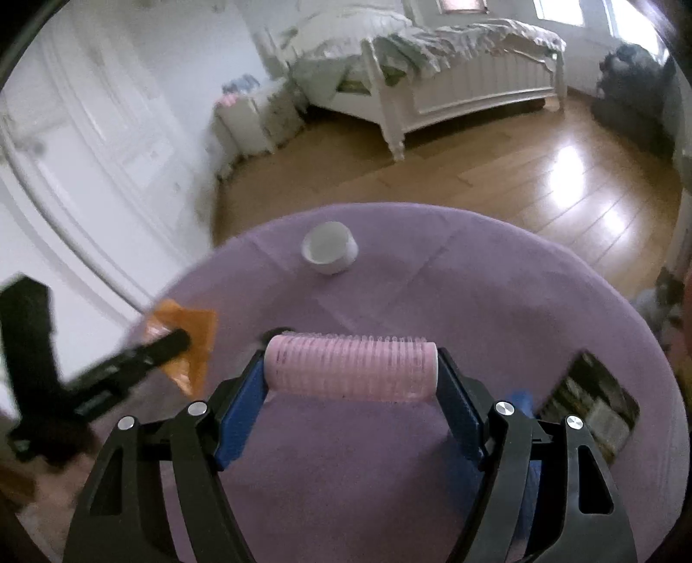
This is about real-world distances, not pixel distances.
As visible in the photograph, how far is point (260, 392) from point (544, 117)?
235.0 centimetres

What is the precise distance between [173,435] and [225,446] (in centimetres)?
1.7

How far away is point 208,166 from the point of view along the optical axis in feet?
6.146

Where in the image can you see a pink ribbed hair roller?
[350, 368]

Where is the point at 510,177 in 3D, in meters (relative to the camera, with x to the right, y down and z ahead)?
(0.764, -0.526, 1.012)

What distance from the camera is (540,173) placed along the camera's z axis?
970 mm

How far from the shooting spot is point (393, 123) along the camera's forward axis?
115.9 centimetres

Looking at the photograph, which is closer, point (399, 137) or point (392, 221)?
point (392, 221)

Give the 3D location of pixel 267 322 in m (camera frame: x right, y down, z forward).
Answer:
(-0.058, 0.024, 0.185)

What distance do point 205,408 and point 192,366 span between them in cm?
12.4

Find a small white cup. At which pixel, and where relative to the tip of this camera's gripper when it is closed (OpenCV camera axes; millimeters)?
[331,247], offset (-13, -66, 58)

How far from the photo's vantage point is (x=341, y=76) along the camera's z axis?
1.327 m

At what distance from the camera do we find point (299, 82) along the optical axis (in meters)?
2.043

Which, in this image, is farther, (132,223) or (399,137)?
(399,137)

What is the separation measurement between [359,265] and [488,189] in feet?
3.636

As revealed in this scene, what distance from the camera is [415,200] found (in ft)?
3.598

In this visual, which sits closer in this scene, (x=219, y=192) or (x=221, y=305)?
(x=221, y=305)

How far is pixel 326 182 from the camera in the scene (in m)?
1.416

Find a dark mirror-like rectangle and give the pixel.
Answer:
[593,403]

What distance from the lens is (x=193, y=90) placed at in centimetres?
154.1
